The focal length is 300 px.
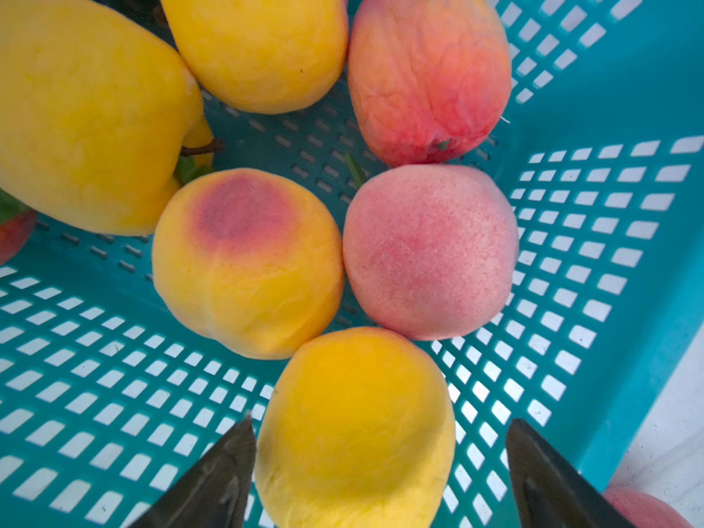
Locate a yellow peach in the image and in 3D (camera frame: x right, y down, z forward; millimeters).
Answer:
(354, 426), at (1, 48, 93)

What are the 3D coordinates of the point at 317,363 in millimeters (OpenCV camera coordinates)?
(-12, 33, 105)

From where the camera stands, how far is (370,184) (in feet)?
0.398

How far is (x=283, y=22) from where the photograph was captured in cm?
10.4

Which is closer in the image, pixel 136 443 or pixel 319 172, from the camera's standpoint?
pixel 136 443

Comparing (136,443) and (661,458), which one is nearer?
(136,443)

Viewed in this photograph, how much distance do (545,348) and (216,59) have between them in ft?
0.538

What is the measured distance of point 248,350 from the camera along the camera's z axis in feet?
0.396

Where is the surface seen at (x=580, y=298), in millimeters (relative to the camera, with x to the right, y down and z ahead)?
(91, 13, 111)

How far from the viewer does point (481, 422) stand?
0.127m

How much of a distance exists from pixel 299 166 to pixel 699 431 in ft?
1.165

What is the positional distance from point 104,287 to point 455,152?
0.637 ft

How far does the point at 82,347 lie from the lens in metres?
0.146

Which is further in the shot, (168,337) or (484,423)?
(168,337)

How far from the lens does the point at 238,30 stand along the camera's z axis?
104mm

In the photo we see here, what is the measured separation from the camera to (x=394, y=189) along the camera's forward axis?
4.43 inches

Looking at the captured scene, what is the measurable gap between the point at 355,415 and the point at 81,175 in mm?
114

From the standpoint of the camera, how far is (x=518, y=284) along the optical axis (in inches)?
5.45
